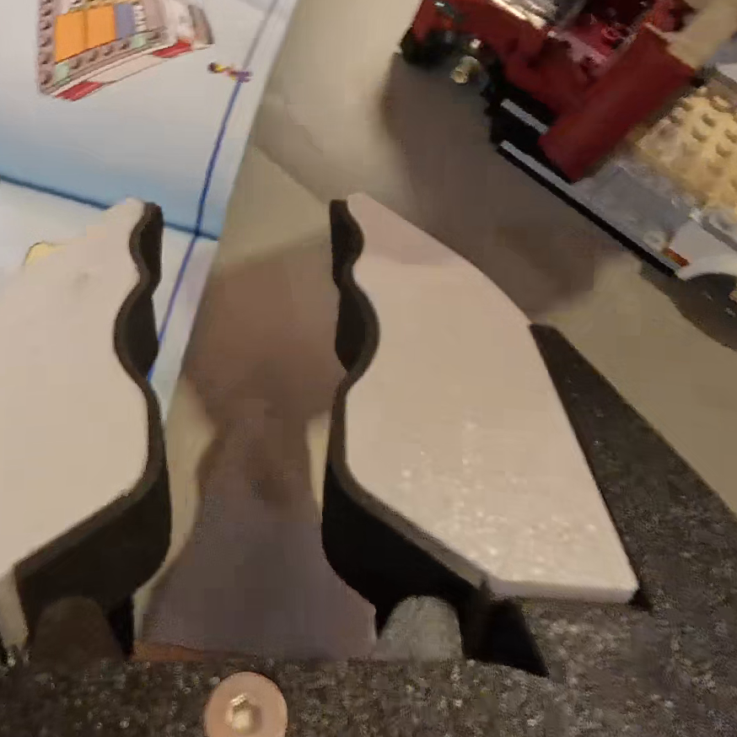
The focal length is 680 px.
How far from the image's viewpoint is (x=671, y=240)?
21.9 cm

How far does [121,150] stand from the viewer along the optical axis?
155 millimetres

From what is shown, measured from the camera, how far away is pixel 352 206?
0.389 feet

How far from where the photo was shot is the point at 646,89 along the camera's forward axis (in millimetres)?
179
